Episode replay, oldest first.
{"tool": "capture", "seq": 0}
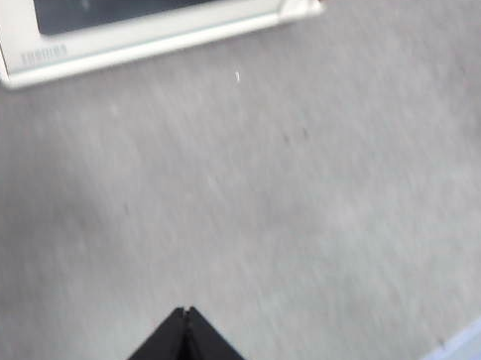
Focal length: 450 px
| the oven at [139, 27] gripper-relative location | left: 0.04 m / up: 0.10 m / forward: 0.36 m |
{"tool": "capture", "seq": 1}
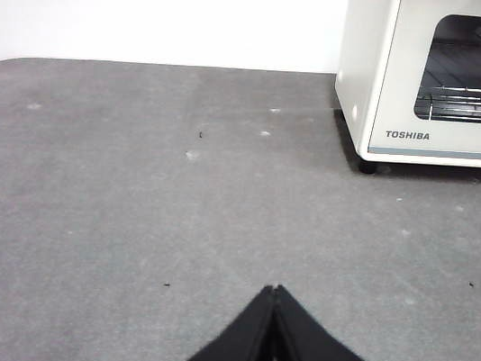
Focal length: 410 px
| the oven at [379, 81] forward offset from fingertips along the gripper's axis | 0.26 m |
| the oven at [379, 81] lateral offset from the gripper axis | right: 0.09 m |
